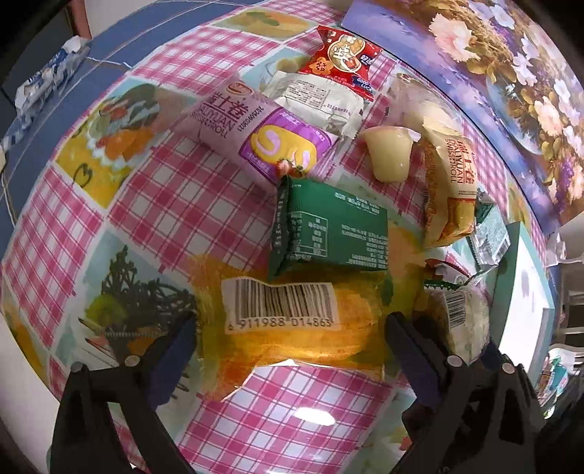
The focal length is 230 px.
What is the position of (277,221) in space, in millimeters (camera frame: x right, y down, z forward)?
(-7, -14, 107)

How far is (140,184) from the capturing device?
127 millimetres

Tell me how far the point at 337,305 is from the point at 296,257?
28 millimetres

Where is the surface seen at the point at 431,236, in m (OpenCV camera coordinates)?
(0.110, -0.011, 0.151)

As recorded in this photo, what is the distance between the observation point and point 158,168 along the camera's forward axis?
0.431 ft

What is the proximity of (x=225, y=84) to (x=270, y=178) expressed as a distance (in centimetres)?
7.4

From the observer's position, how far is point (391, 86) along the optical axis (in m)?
0.192

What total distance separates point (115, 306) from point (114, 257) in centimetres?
3.3

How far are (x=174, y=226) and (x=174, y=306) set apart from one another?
0.165ft

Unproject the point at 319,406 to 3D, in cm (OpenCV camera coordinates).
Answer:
(1.9, 10.7, 12.5)

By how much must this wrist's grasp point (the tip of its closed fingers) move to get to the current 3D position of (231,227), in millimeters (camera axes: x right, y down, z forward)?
(-36, -49, 5)

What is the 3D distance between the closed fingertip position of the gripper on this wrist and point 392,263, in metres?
0.081

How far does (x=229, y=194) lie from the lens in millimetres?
138

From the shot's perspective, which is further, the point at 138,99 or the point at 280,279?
the point at 138,99

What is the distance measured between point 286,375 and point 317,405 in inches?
1.34

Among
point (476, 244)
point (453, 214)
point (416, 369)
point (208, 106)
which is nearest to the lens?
point (416, 369)

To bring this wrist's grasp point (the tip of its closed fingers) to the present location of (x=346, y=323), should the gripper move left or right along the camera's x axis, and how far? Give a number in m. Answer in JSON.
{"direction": "right", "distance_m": 0.025}

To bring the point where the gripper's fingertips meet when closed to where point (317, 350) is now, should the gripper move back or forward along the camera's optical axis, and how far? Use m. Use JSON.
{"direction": "back", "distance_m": 0.041}

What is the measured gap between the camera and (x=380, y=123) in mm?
176

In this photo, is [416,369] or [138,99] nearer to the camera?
[416,369]

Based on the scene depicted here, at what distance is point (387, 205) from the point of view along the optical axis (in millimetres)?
160

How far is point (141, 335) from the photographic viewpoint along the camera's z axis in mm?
112

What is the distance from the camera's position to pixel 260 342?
0.081m

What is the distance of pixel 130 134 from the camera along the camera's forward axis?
130 mm

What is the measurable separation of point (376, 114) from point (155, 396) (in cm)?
25.7

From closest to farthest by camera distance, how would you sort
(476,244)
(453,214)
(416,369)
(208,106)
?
(416,369)
(208,106)
(453,214)
(476,244)

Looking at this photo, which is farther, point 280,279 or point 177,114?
point 177,114
